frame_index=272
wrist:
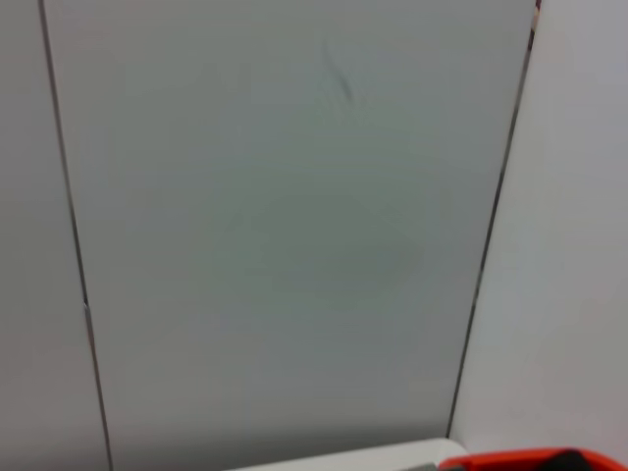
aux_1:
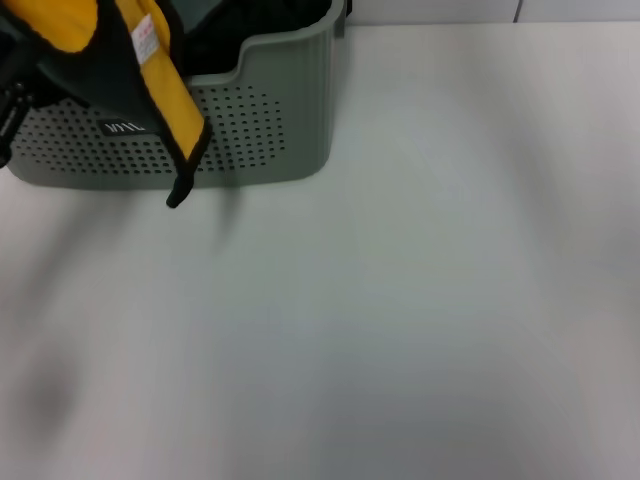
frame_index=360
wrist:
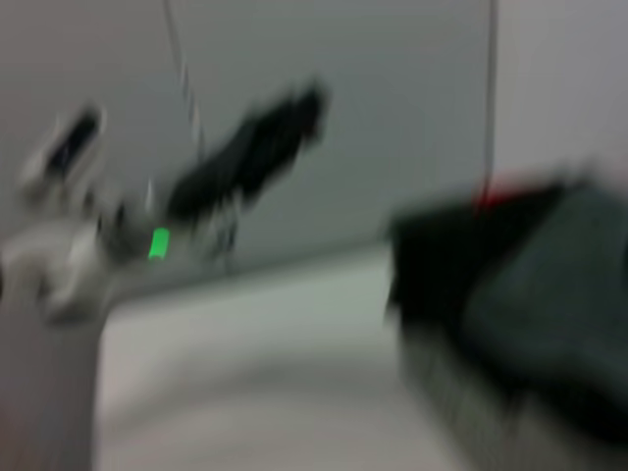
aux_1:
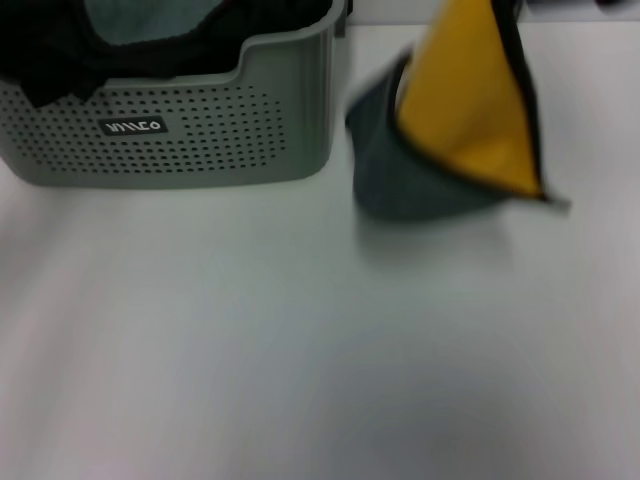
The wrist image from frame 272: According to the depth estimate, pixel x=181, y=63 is 46.5 cm from the camera.
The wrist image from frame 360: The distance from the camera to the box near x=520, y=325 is 43.9 cm.
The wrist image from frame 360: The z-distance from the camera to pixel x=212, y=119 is 75.1 cm.
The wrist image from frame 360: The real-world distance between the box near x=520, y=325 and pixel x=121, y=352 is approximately 48.7 cm.
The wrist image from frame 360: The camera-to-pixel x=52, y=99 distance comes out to 70.5 cm.
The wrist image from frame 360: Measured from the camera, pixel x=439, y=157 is 85.7 cm away.
